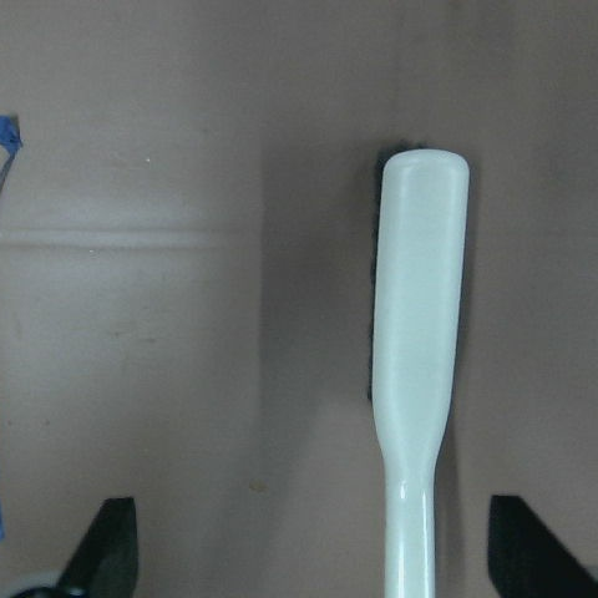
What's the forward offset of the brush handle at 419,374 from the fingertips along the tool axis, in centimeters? 11.9 cm
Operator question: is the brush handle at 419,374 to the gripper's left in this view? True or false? false
